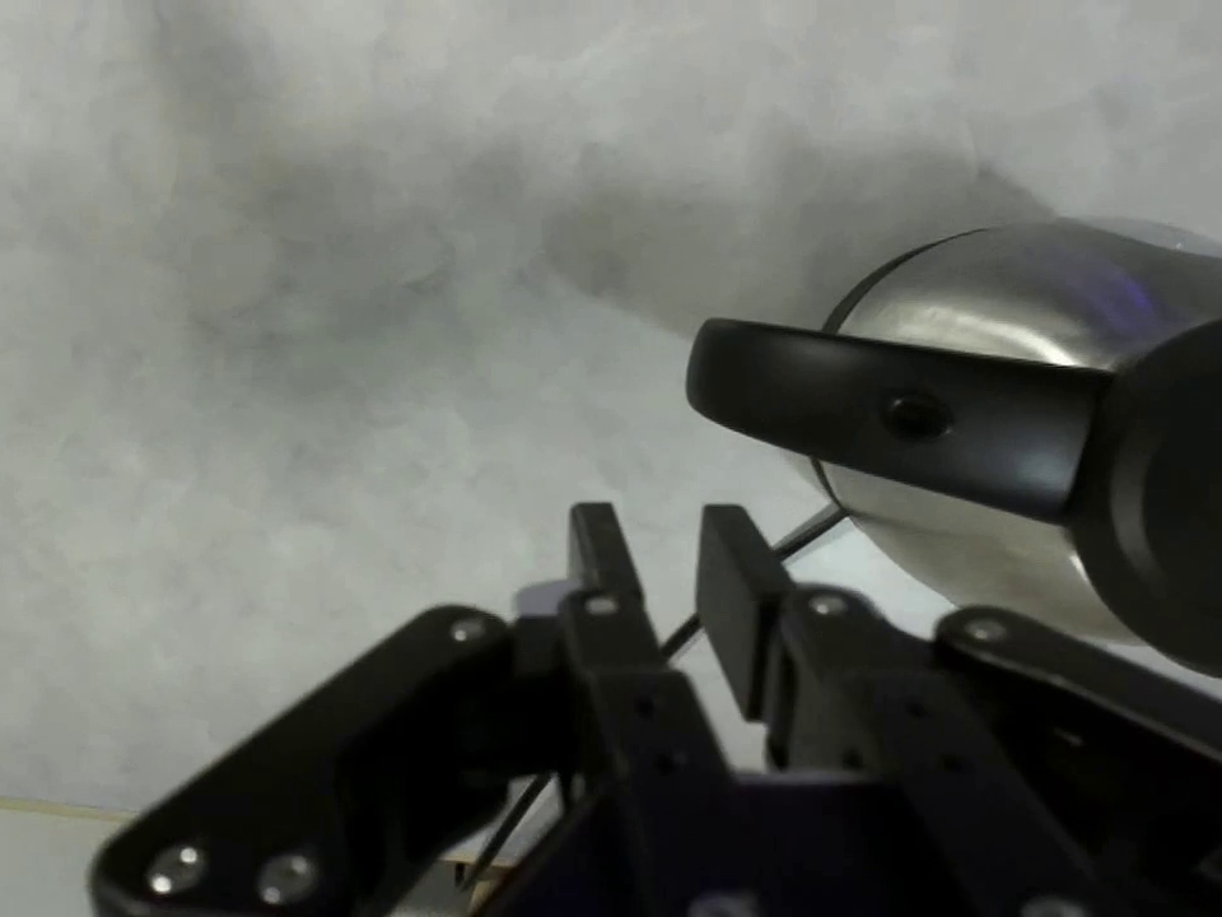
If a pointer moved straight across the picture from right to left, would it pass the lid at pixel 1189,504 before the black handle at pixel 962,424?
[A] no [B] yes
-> [B] yes
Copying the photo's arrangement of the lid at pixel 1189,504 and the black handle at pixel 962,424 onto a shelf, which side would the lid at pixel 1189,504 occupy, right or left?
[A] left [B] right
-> [B] right
